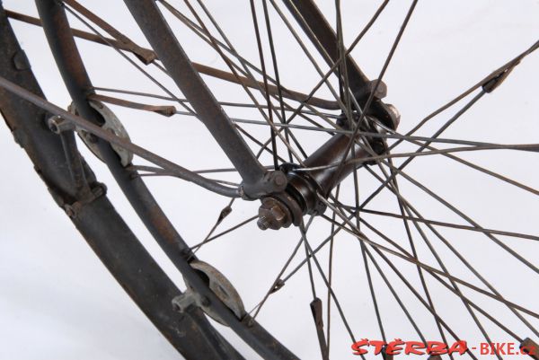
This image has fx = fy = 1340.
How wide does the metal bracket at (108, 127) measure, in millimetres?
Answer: 29 millimetres.
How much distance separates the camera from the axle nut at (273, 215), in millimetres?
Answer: 834 millimetres.
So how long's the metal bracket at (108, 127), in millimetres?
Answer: 57 millimetres.
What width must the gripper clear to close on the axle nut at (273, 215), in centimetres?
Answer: 1.9 centimetres.
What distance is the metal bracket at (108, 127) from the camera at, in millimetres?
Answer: 928 millimetres.
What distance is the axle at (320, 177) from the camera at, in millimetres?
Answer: 856 millimetres.
